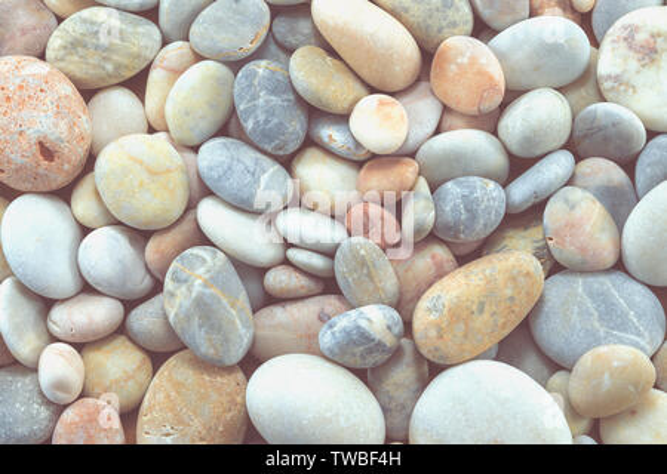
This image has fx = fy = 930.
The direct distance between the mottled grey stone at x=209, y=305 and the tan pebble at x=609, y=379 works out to 15.1 cm.
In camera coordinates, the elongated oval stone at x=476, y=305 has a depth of 35.4 cm.
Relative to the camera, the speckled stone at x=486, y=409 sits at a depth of 34.3 cm.
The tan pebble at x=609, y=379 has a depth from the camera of 34.0 cm.
